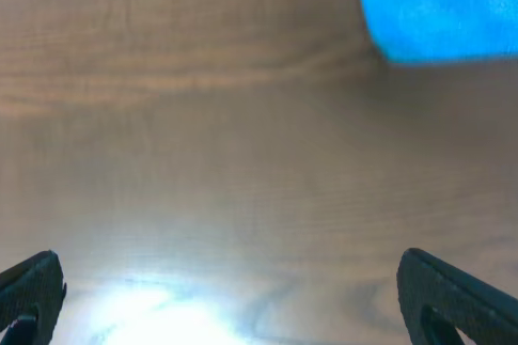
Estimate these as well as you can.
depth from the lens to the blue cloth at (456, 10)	31.1 cm.
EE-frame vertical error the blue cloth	5.8 cm up.
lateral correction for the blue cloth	Right.
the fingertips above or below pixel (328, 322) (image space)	Above.
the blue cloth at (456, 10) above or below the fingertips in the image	Above.
